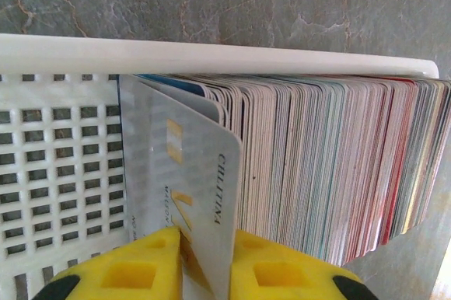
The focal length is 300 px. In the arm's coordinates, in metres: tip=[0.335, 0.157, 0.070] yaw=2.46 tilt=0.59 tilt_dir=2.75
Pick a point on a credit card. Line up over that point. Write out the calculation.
Credit card: pixel (187, 170)
Spot straight below the gripper: (143, 179)
Gap right in the picture ≈ -0.007 m (measured in the arm's xy plane; from this camera angle, the point appears right of the landing spot)
Gap up in the picture ≈ 0.028 m
Picture right, in the arm's axes = (cos(yaw), sin(yaw)) = (cos(2.46), sin(2.46)) = (-0.777, 0.630)
Picture up, in the arm's axes = (-sin(yaw), cos(yaw)) = (-0.630, -0.777)
Move = gap right × picture right + gap up × picture up = -0.007 × (-0.777, 0.630) + 0.028 × (-0.630, -0.777) = (-0.012, -0.026) m
Target = tip + move = (0.335, 0.157) + (-0.012, -0.026) = (0.323, 0.131) m
Length of the move = √((-0.012)² + (-0.026)²) = 0.029 m
Already lined up (within 0.02 m)? 0.029 ≥ 0.02, so no
